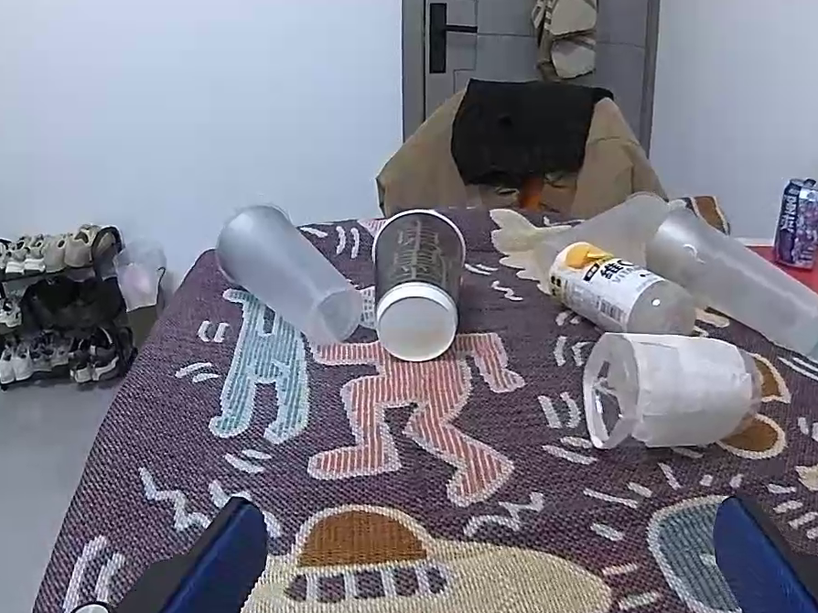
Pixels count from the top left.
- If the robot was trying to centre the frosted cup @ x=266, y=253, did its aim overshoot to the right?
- yes
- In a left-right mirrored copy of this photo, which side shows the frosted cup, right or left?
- right
